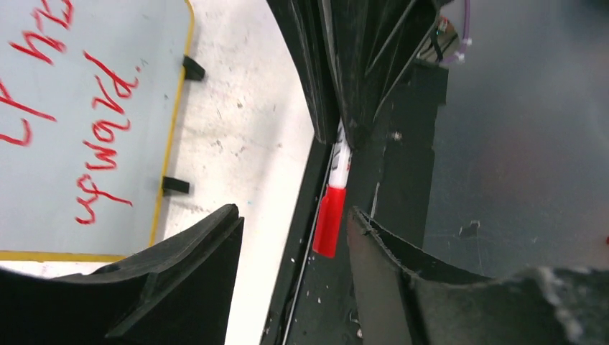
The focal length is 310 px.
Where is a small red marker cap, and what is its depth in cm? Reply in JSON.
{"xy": [332, 200], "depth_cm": 16.9}
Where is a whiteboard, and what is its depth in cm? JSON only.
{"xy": [92, 53], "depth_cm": 24.6}
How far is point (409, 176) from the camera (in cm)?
39.3
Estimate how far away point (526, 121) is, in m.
0.453
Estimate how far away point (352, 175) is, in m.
0.381
